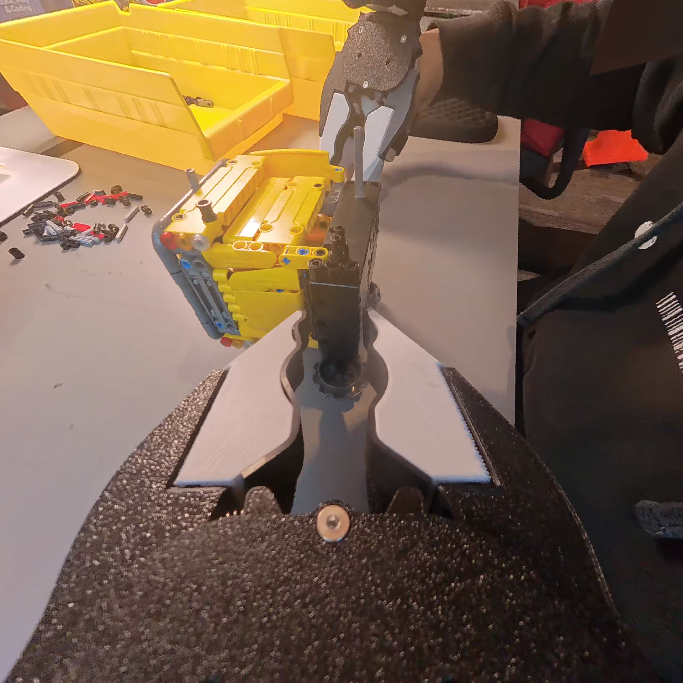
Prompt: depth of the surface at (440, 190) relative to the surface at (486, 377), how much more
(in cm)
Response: around 14.0 centimetres

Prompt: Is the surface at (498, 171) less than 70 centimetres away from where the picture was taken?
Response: yes

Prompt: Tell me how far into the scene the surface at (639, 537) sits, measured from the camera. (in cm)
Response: around 12.0 centimetres

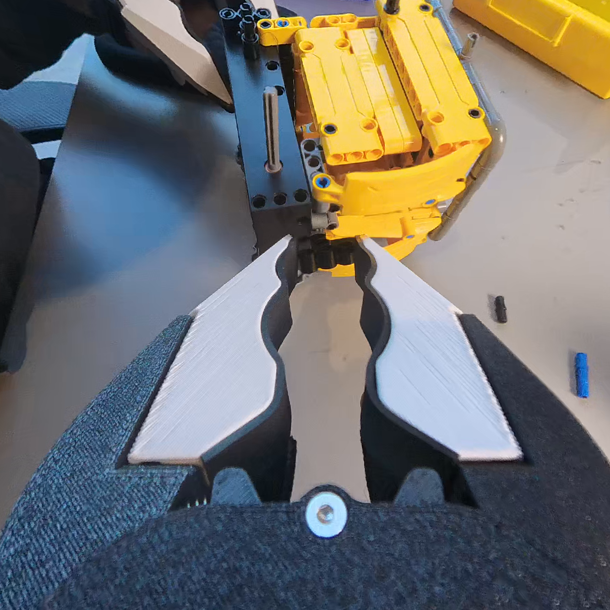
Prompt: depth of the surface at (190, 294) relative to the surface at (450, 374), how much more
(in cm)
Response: around 15.1 centimetres

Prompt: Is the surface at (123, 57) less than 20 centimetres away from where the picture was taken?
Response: no

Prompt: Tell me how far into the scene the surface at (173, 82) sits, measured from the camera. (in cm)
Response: around 30.4 centimetres

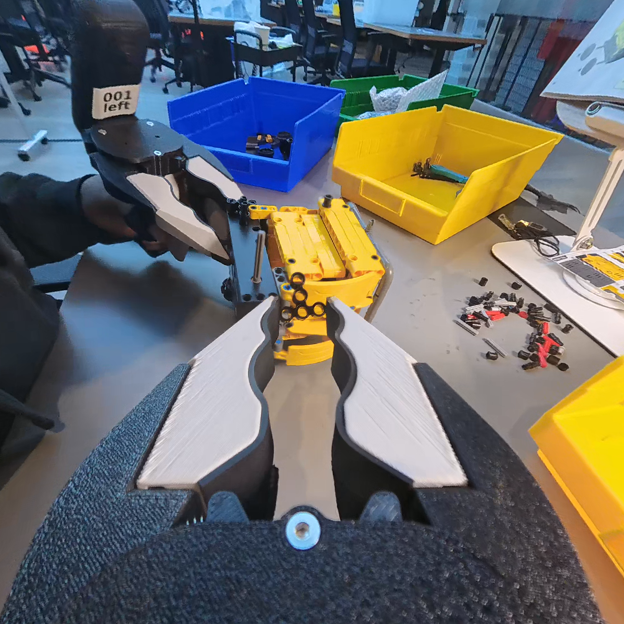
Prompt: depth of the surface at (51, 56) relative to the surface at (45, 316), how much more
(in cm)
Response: around 402.1 centimetres

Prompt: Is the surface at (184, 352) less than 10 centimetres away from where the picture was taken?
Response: no

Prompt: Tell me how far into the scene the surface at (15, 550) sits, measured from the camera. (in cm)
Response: around 16.3 centimetres

